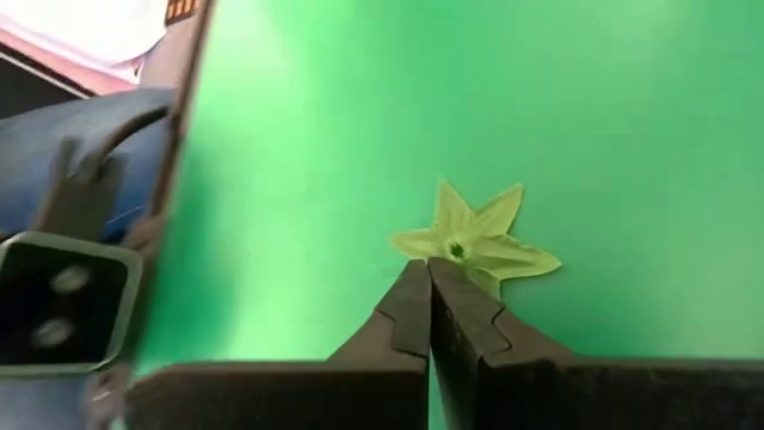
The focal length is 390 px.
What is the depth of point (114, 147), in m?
0.169
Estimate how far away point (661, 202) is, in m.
0.096
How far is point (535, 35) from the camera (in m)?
0.125
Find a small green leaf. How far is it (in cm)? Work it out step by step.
Position in the image: (507, 258)
Opposite edges: (472, 244), (543, 274)
Size in pixels = √((543 - 472)² + (274 - 244)²) = 77 px
True size ≈ 2.0 cm
Depth = focal length × true size / size in pixels = 390 × 2.0 / 77 = 10.1 cm
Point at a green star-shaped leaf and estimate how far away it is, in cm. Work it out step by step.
Position in the image: (466, 238)
Opposite edges: (440, 182), (500, 296)
Size in pixels = √((500 - 440)² + (296 - 182)²) = 129 px
True size ≈ 3.8 cm
Depth = focal length × true size / size in pixels = 390 × 3.8 / 129 = 11.5 cm
